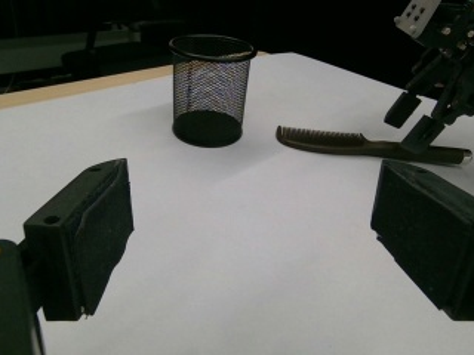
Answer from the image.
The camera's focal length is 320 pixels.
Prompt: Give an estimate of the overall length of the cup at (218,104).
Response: approx. 12.7 centimetres

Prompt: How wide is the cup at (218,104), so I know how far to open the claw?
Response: approx. 7.5 centimetres

